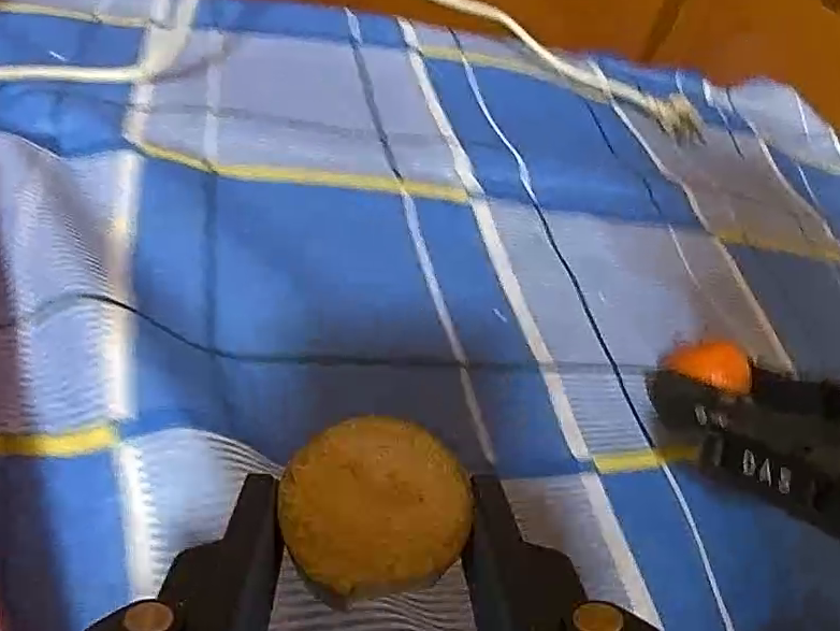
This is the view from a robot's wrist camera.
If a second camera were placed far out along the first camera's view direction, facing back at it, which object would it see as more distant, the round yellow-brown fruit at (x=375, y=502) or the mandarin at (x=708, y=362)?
the round yellow-brown fruit
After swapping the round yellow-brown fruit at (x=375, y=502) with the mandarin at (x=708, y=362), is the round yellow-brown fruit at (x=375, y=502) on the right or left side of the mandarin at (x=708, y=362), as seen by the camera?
right
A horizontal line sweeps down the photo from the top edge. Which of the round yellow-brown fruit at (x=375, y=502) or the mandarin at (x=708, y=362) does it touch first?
the mandarin
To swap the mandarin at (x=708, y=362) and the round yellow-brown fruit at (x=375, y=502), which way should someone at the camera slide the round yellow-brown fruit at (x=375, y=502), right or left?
right
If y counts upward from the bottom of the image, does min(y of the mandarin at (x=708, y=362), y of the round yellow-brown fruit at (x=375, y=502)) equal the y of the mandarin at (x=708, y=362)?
no
